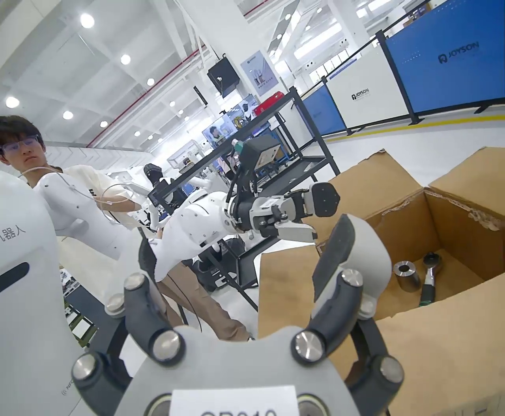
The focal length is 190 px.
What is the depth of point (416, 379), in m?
0.164
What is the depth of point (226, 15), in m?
3.140
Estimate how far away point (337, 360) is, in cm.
21.8
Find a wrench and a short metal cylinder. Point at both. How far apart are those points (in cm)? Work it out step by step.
Wrench: at (430, 279), depth ≈ 34.4 cm
Short metal cylinder: at (406, 275), depth ≈ 35.4 cm
Offset in the image plane ≈ 4.4 cm
Depth offset = 35.4 − 34.4 = 1.0 cm
Distance = √(offset in the image plane² + depth offset²) = √(4.4² + 1.0²) = 4.5 cm
